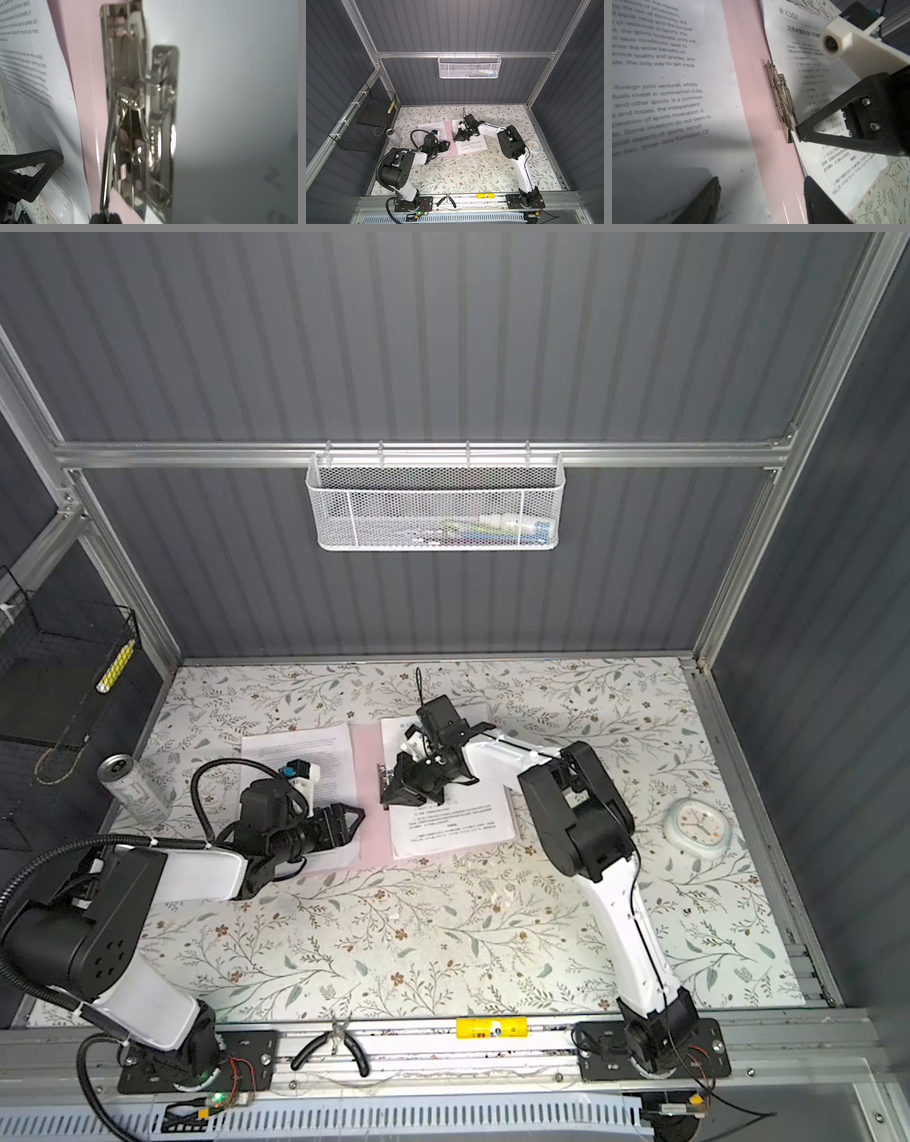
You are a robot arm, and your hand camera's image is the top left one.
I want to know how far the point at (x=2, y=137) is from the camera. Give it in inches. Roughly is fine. 14 in
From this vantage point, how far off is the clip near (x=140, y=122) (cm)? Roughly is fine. 8 cm
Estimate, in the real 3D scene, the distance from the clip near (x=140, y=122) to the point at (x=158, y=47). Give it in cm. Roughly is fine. 3 cm
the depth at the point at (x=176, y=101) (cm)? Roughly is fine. 7 cm
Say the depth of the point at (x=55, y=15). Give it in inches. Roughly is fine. 4 in
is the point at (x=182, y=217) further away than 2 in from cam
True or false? True
